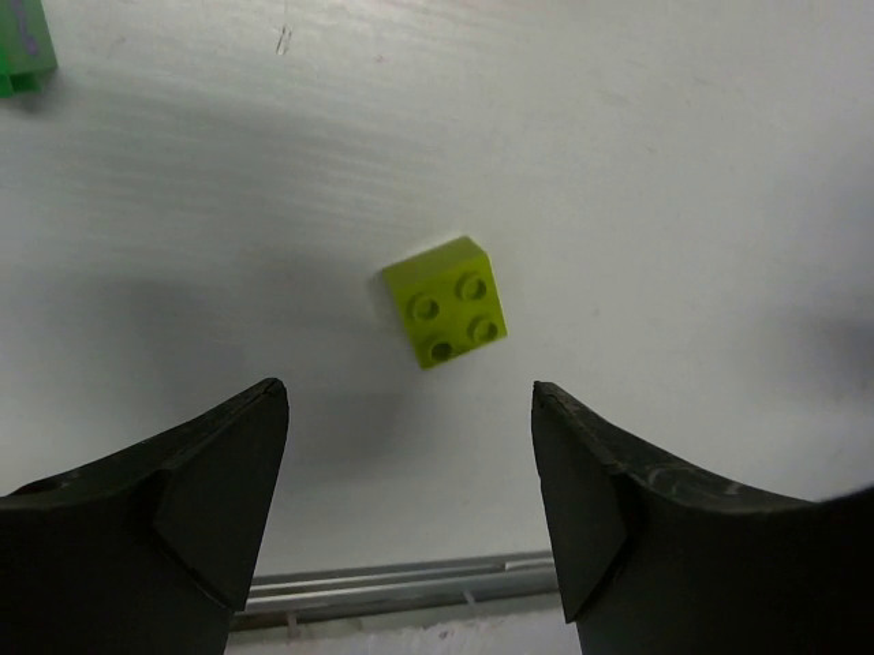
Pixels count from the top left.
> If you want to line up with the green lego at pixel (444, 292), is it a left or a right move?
right
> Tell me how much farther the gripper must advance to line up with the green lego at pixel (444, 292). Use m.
0.034
